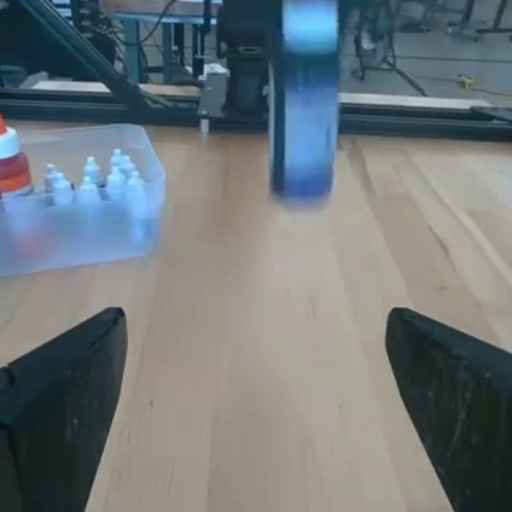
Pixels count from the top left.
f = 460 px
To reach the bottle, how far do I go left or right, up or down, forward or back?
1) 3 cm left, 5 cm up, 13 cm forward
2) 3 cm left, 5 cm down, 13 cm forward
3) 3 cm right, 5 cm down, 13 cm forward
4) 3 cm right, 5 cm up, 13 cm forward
4)
